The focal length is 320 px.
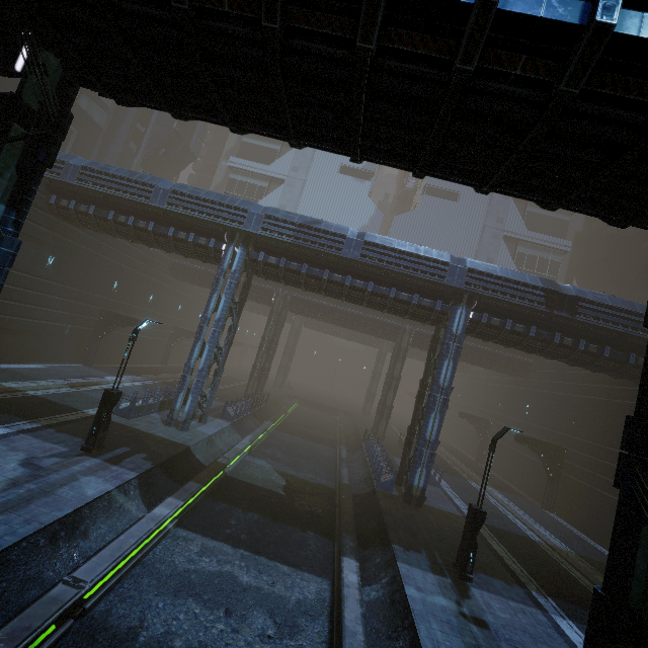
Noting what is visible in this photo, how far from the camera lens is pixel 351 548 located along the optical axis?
12211 millimetres

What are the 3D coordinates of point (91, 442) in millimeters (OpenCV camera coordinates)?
(-9122, 4670, 12719)

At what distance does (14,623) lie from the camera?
20.3 ft

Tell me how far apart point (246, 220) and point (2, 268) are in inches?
531

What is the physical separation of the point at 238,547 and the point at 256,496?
4.15m

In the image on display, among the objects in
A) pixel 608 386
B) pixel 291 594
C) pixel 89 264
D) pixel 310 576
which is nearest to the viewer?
pixel 291 594

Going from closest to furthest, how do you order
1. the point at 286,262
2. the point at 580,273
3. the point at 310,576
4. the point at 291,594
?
the point at 291,594
the point at 310,576
the point at 286,262
the point at 580,273

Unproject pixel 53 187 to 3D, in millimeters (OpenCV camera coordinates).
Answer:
(-16915, -8505, 20234)

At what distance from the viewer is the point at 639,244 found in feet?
141

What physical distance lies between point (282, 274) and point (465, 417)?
2890cm

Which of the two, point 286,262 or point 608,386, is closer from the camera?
point 286,262

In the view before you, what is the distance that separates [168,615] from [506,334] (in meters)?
18.8

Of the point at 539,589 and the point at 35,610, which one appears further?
the point at 539,589

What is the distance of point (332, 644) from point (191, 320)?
41.2 metres

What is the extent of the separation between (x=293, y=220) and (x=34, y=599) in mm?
17573

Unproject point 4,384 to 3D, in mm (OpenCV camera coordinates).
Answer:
(-17192, 3242, 17438)

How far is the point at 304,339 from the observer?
77.8m

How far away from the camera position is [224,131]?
211 feet

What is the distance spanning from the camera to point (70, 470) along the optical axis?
11.2 metres

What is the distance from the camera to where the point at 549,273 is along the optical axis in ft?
144

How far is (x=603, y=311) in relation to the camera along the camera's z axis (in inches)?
690

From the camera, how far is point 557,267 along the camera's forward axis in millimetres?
44094
